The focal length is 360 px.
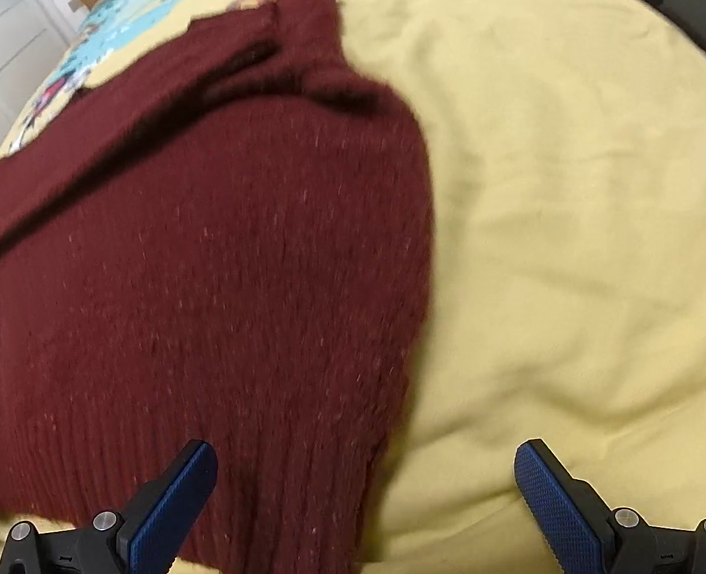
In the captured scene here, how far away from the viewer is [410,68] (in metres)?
0.19

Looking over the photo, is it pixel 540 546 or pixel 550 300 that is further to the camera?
pixel 550 300

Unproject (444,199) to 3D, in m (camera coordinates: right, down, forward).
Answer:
(0.039, -0.039, 0.150)

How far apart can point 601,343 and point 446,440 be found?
72mm

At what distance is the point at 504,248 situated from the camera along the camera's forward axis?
0.14m

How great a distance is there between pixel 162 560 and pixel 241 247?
0.12 metres

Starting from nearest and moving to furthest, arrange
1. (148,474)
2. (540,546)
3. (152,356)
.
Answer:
(540,546), (148,474), (152,356)

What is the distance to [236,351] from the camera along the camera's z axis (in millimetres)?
134

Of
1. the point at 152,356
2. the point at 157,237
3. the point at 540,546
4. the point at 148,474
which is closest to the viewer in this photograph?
the point at 540,546

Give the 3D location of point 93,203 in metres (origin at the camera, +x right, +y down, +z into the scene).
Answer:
(-0.190, -0.069, 0.208)

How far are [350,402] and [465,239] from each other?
0.261 feet

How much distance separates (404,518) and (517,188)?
14.5cm

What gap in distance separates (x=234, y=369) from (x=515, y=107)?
194 millimetres

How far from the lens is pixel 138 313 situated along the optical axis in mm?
154

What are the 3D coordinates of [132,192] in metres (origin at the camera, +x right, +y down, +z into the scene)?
(-0.144, -0.066, 0.197)

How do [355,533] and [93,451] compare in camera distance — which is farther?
[93,451]

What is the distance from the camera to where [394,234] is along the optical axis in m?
0.14

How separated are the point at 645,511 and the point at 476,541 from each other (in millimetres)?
72

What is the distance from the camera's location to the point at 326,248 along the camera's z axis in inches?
5.60

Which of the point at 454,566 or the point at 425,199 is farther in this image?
the point at 425,199

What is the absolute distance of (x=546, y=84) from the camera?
0.570 ft

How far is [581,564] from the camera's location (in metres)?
0.05

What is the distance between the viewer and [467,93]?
177mm
